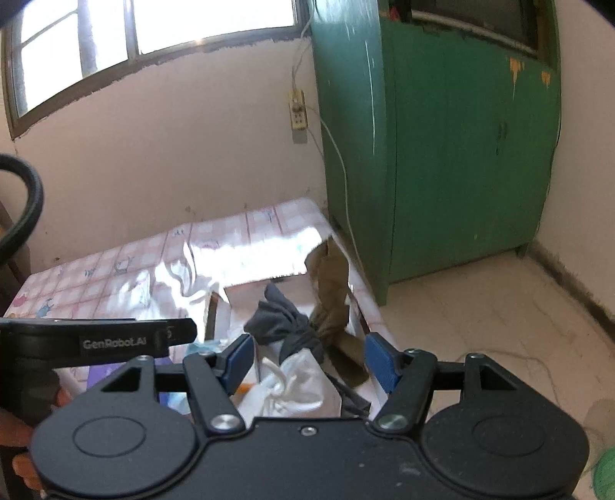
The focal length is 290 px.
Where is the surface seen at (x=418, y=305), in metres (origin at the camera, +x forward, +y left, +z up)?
(0.955, -0.384, -0.122)

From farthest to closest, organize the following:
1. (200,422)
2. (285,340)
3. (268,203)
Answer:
(268,203), (285,340), (200,422)

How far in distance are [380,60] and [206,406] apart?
2.294ft

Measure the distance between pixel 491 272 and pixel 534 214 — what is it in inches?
12.67

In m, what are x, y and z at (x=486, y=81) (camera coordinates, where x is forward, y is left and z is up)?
(0.542, -0.487, 0.521)

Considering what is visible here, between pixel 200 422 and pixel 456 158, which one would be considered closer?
pixel 200 422

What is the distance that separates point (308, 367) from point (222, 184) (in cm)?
111.3

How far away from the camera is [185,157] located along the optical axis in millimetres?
1059

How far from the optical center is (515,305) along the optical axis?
87.3 cm

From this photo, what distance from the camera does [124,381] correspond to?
7.0cm

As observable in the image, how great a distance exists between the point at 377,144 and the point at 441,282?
0.61 metres

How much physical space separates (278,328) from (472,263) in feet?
3.49

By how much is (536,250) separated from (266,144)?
132.1 centimetres

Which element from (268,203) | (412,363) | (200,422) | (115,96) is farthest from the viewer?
(268,203)

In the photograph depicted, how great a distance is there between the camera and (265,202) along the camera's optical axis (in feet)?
4.23

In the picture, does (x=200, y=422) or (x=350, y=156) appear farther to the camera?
(x=350, y=156)

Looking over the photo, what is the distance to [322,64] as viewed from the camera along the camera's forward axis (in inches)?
34.05

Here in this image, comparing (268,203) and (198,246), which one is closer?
(198,246)

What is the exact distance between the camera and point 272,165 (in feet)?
3.93

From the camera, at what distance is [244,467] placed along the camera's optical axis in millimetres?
43

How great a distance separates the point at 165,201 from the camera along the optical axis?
1140 mm

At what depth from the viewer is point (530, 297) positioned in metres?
0.89

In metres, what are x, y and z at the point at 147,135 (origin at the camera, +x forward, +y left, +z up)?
(0.950, 0.675, 0.559)
